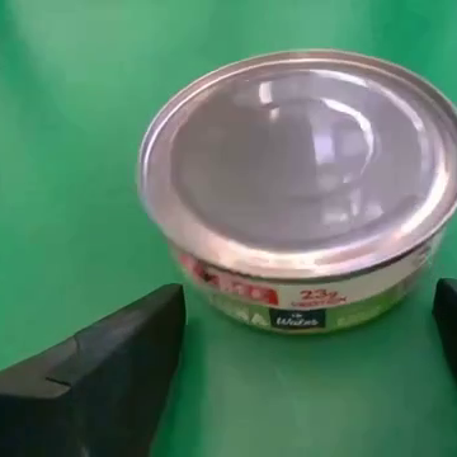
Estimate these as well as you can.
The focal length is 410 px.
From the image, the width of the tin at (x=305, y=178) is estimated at 0.080 m.
